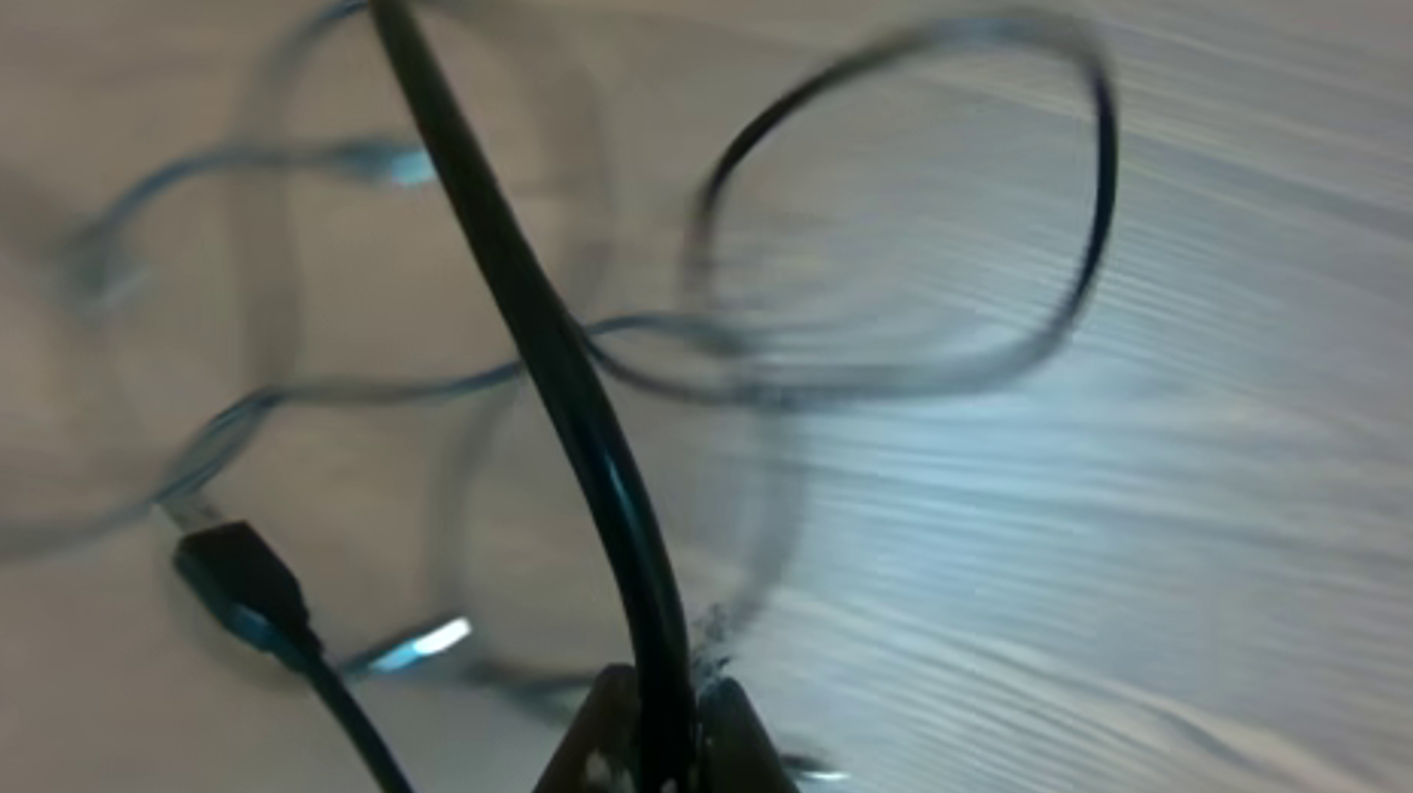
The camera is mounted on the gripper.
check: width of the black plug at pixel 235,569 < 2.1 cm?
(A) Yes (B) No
(B) No
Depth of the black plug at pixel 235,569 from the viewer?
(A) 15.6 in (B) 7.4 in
(A) 15.6 in
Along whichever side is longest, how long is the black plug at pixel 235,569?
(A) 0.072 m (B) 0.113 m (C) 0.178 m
(A) 0.072 m
